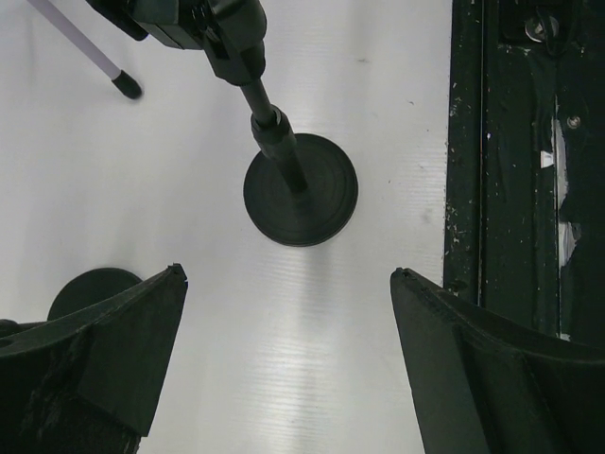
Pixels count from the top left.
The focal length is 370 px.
What is the distance between the camera and the spot at pixel column 465, row 59?
Answer: ~365 millimeters
How far away from the viewer does the spot at pixel column 370, row 185 sit?
Answer: ~353 millimeters
Does the spot at pixel column 220, row 121 fall at a range of less than 880 millimeters from the camera? (Y/N)
Answer: Y
